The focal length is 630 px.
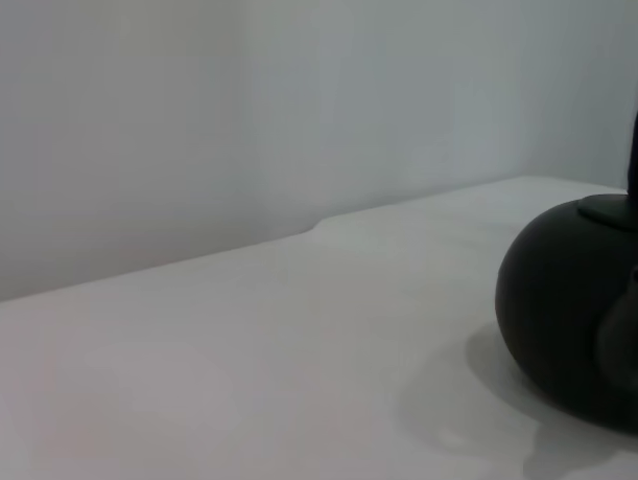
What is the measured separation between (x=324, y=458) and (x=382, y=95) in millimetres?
419

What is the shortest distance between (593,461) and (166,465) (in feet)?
0.648

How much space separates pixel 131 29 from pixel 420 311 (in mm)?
291

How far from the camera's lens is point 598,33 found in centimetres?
80.8

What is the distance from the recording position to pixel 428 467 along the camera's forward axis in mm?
292

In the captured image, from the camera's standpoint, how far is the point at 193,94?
0.511m

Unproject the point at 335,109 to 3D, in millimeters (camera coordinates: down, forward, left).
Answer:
(-124, 603, -16)

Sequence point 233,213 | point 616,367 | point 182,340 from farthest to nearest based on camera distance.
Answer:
point 233,213 > point 182,340 > point 616,367

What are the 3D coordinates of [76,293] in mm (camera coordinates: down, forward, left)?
(40, 479, 182)

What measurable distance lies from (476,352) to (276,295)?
156mm

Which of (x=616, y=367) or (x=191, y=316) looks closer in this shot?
(x=616, y=367)

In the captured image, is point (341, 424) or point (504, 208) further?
point (504, 208)

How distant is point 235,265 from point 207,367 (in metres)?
0.163

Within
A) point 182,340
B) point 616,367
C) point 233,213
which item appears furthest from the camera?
point 233,213

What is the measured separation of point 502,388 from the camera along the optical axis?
13.97 inches

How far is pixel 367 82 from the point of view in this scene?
615 millimetres

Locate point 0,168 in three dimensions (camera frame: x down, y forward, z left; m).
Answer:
(-0.050, 0.446, 0.222)

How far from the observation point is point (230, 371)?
375mm

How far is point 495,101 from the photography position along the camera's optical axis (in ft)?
2.414

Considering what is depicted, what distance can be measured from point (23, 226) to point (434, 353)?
309 mm

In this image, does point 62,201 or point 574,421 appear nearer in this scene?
point 574,421

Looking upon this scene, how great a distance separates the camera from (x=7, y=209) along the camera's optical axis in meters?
0.458

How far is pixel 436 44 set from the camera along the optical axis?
65.2 centimetres
